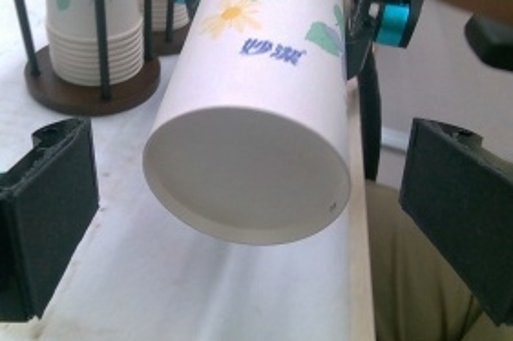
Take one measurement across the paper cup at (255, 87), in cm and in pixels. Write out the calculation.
True size ≈ 5.1 cm
Edge pixels: (168, 88), (345, 86)
Apparent size = √((345 − 168)² + (88 − 86)²) = 177 px
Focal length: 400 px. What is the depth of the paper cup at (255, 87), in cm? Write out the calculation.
Distance = focal length × true size ÷ apparent size = 400 × 5.1 ÷ 177 = 11.5 cm
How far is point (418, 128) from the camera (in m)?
0.095
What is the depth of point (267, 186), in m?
0.108
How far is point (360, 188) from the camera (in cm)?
26.8
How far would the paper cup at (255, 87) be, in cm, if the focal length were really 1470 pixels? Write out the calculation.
Distance = focal length × true size ÷ apparent size = 1470 × 5.1 ÷ 177 = 42.4 cm
